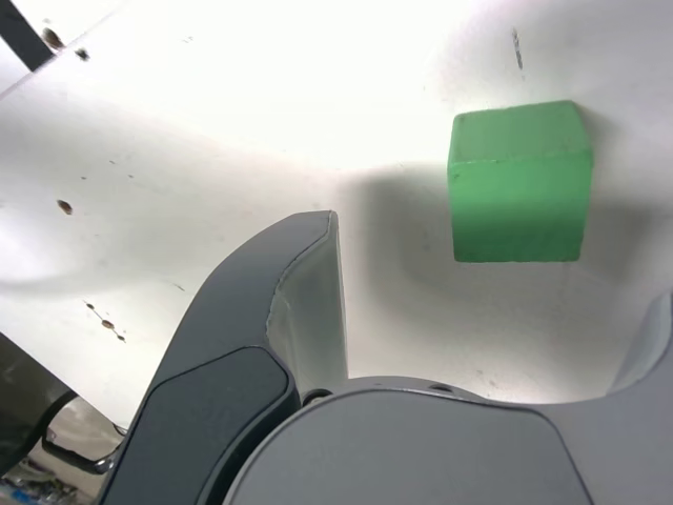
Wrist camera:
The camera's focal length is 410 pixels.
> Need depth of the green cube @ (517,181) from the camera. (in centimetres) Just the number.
12.2
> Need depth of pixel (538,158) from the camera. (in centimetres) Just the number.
11.7
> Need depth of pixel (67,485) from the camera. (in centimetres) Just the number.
395.6
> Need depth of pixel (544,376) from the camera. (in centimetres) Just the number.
23.2
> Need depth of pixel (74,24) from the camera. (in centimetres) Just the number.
17.2
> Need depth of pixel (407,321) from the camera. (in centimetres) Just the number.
23.3
